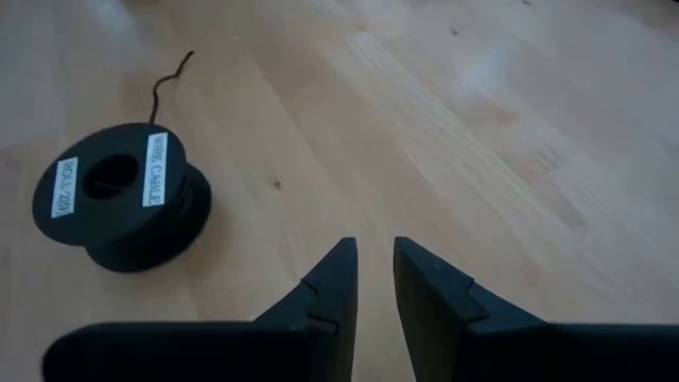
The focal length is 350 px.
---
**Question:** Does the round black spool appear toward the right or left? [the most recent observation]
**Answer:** left

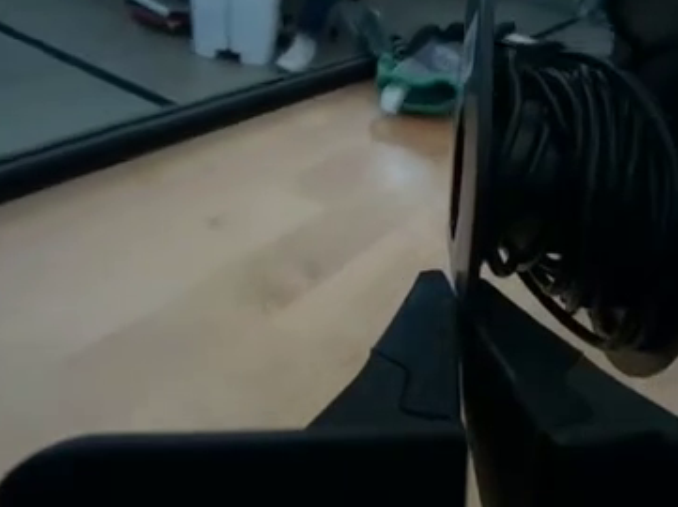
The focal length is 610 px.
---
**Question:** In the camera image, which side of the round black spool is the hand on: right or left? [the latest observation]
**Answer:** left

